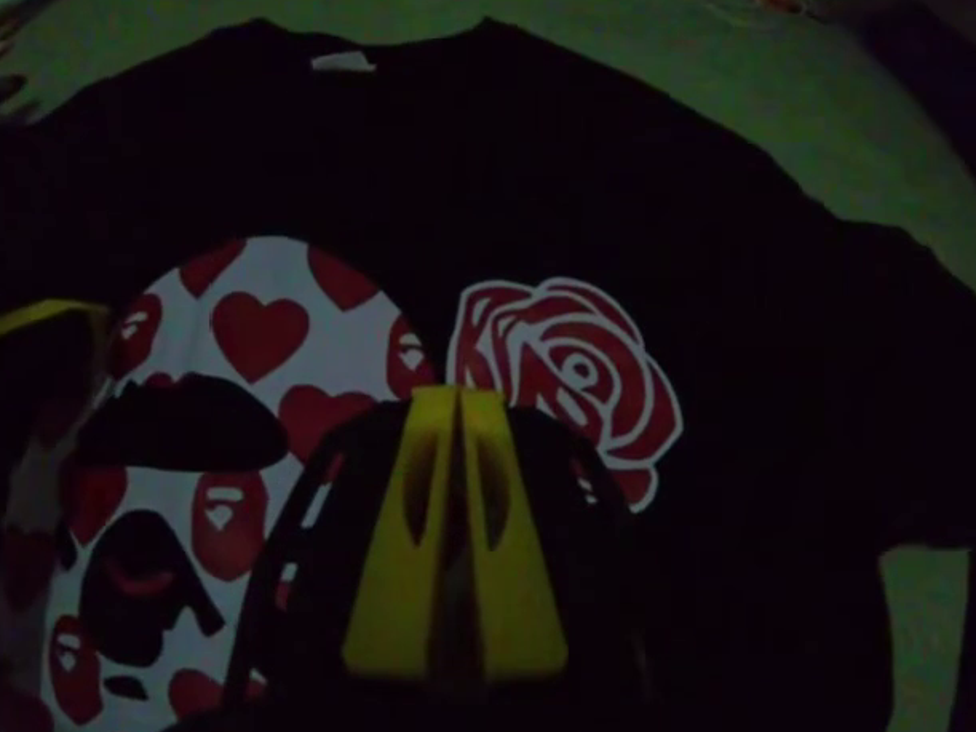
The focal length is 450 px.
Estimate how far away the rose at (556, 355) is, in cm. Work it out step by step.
Actual size ≈ 13.2 cm
Endpoints: (465, 291), (676, 440)
Apparent size = √((676 - 465)² + (440 - 291)²) = 258 px
Distance = focal length × actual size / apparent size = 450 × 13.2 / 258 = 23.0 cm
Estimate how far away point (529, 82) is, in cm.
27.9
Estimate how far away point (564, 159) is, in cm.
26.0
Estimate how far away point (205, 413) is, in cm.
19.5
